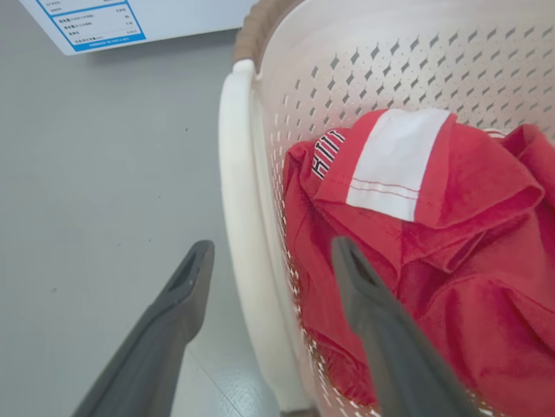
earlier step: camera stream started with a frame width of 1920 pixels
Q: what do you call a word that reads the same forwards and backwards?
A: a palindrome
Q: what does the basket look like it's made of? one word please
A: plastic
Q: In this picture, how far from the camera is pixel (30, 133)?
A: 25.7 centimeters
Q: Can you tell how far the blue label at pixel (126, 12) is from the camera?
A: 23.2 centimeters
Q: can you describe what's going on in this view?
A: two dark gripper fingers are reaching down around the rim of a pale basket with small holes in its side. inside it is a crumpled red cloth item with a white stripe. the floor around it is plain grey, and part of a white box with blue print shows at the top left.
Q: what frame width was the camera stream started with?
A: 1920 pixels
